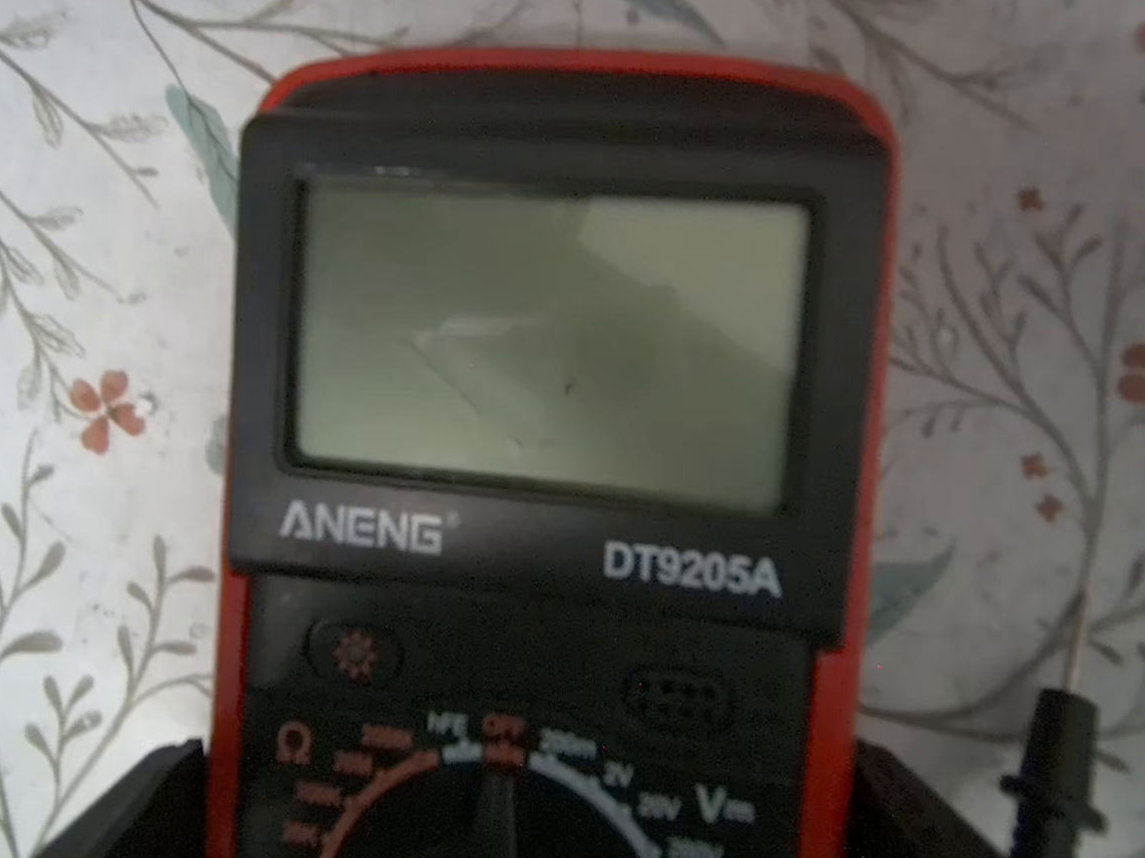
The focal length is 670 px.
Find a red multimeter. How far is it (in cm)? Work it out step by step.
Position in the image: (565, 256)
Edge pixels: (226, 521), (867, 557)
Size in the image = √((867 − 226)² + (557 − 521)²) = 642 px
Actual size ≈ 7.5 cm
Distance = focal length × actual size / size in the image = 670 × 7.5 / 642 = 7.8 cm
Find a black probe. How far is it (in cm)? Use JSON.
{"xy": [1050, 784], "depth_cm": 9.8}
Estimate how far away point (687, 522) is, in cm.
7.5
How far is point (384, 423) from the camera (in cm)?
8.0
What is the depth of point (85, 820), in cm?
7.1
